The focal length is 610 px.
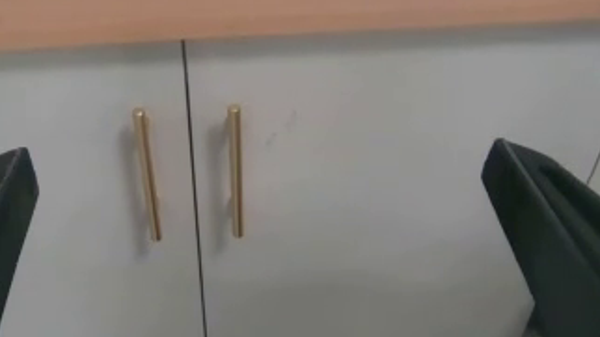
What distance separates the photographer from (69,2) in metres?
0.480

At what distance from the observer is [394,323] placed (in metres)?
0.752

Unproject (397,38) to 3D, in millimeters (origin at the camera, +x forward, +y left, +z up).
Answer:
(514, -77, 106)

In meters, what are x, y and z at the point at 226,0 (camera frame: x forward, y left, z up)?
(0.493, 0.061, 0.136)

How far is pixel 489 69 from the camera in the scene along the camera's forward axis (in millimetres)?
553

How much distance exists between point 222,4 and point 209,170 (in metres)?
0.154

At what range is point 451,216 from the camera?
0.659 m

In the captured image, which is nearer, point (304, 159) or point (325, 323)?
point (304, 159)

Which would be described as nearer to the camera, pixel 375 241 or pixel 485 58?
pixel 485 58

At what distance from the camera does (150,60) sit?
0.480 metres

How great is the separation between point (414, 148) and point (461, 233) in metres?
0.140

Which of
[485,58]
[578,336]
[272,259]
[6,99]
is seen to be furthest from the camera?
[272,259]

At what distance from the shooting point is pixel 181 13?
467 millimetres

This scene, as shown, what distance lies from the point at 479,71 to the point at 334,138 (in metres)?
0.136

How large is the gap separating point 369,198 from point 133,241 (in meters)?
0.241

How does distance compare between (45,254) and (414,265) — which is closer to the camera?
(45,254)

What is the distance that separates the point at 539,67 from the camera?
563 millimetres

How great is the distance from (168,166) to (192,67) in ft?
0.340

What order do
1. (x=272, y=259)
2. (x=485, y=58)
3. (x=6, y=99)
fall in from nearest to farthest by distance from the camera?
(x=6, y=99), (x=485, y=58), (x=272, y=259)

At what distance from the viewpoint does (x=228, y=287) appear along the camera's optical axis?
66.3 centimetres

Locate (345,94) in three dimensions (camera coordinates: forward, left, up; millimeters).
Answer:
(539, -37, 65)

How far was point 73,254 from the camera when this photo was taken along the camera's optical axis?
1.935 ft

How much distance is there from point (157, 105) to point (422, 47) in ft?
0.741
